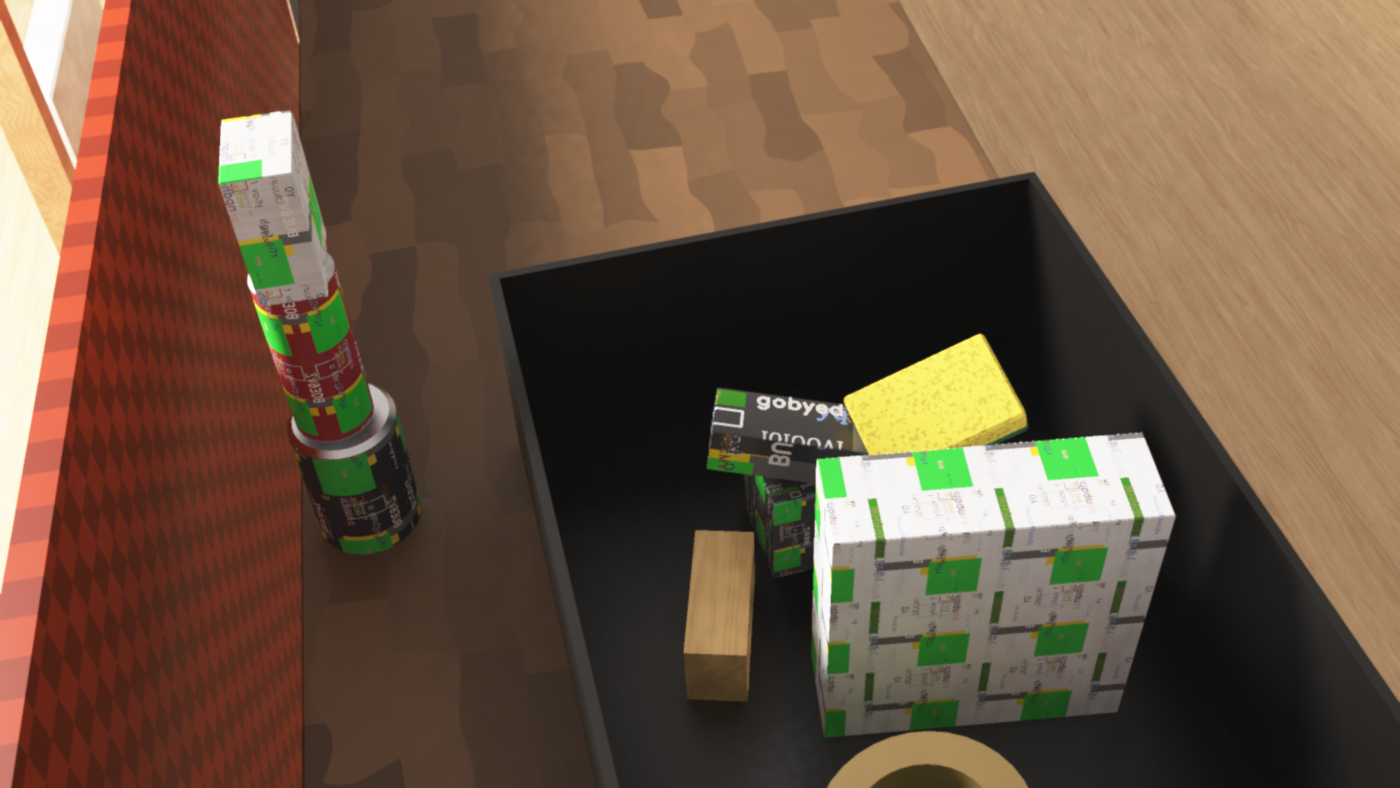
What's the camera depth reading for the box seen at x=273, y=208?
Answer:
83.4 centimeters
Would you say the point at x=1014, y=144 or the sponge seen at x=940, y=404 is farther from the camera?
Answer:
the point at x=1014, y=144
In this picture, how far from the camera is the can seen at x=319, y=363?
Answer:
93.1 centimeters
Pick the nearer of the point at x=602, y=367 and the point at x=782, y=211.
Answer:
the point at x=602, y=367
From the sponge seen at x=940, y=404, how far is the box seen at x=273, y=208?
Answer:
41.6 centimeters
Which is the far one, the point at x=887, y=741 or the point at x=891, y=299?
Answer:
the point at x=891, y=299
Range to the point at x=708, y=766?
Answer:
92.4 centimeters
